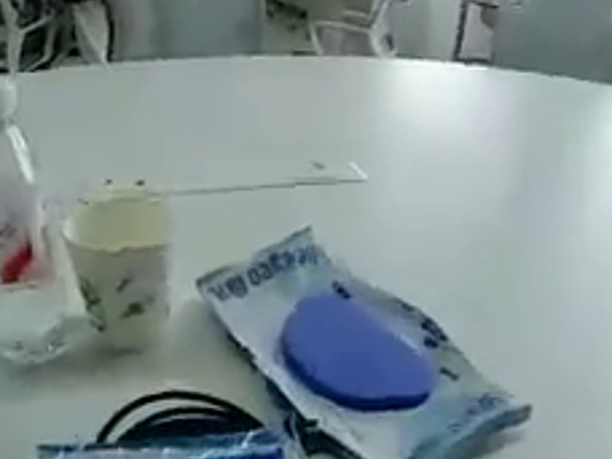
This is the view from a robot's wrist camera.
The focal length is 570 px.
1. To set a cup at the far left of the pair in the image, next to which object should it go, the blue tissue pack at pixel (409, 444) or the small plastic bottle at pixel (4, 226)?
The small plastic bottle.
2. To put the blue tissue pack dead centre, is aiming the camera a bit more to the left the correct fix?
No.
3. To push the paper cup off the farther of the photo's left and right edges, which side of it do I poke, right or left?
Left.
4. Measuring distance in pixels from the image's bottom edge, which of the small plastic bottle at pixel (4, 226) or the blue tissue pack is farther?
The small plastic bottle.
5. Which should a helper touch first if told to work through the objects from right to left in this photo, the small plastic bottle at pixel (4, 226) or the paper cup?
The paper cup.
